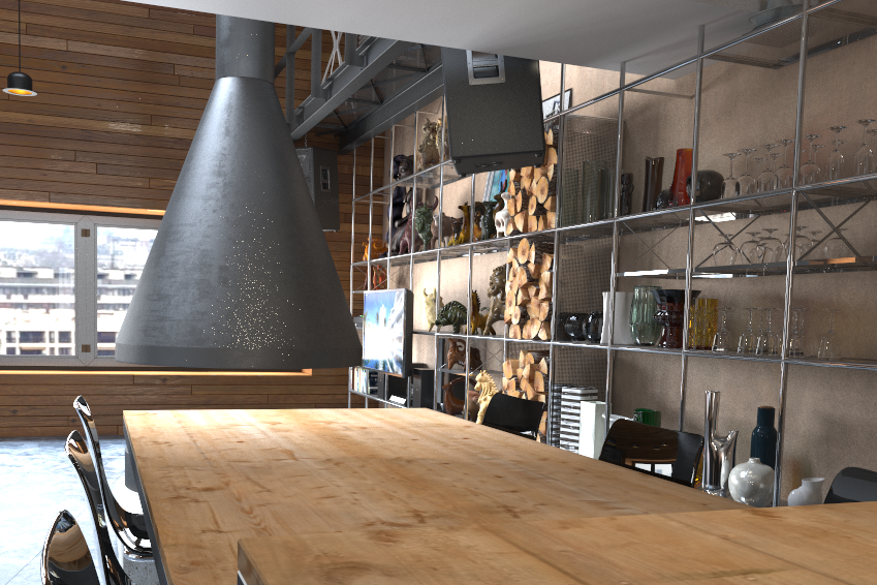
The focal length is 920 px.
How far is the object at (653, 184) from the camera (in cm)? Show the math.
Endpoints: (654, 157), (651, 210)
Actual span ≈ 23.3 cm
Span in the image = √((654 − 651)² + (210 − 157)²) = 53 px
Distance = focal length × actual span / span in the image = 920 × 23.3 / 53 = 404.5 cm
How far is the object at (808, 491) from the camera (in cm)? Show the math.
Endpoints: (787, 497), (823, 497)
Actual span ≈ 12.8 cm
Span in the image = 823 − 787 = 36 px
Distance = focal length × actual span / span in the image = 920 × 12.8 / 36 = 327.1 cm
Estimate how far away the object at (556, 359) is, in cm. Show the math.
Endpoints: (525, 361), (578, 355)
Actual span ≈ 28.8 cm
Span in the image = √((578 − 525)² + (361 − 355)²) = 53 px
Distance = focal length × actual span / span in the image = 920 × 28.8 / 53 = 499.9 cm
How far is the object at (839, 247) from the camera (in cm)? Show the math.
Endpoints: (840, 228), (840, 262)
Actual span ≈ 11.7 cm
Span in the image = 262 − 228 = 34 px
Distance = focal length × actual span / span in the image = 920 × 11.7 / 34 = 316.6 cm
